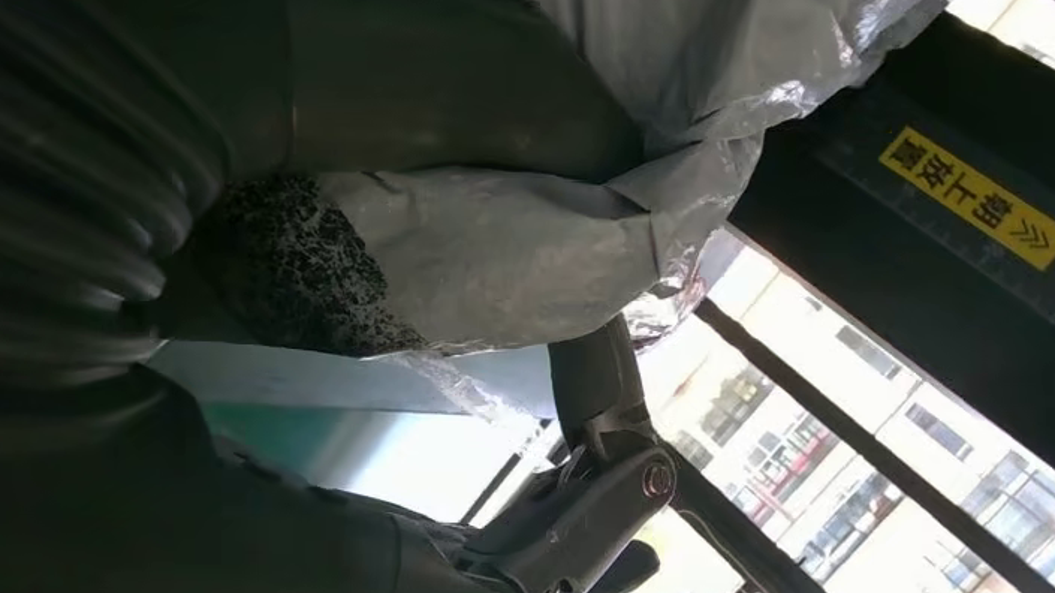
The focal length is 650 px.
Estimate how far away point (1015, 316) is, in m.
0.286
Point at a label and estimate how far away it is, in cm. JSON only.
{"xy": [922, 162], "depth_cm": 30.4}
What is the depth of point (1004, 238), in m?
0.290
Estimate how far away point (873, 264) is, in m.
0.309
